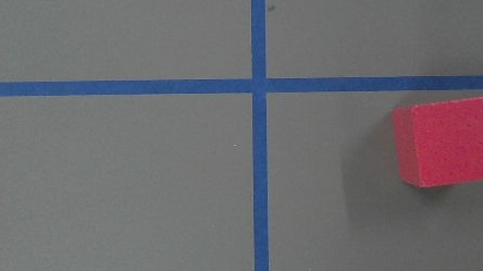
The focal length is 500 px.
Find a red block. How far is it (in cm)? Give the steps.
Pixel: (445, 139)
Endpoints: (440, 103), (450, 183)
Span in the image = sqrt((450 - 440)^2 + (183 - 103)^2) = 81 px
Actual span: about 5.0 cm
Depth = focal length * actual span / span in the image = 500 * 5.0 / 81 = 30.9 cm
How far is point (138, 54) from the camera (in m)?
0.362
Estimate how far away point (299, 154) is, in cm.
36.0
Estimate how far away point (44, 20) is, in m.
0.362
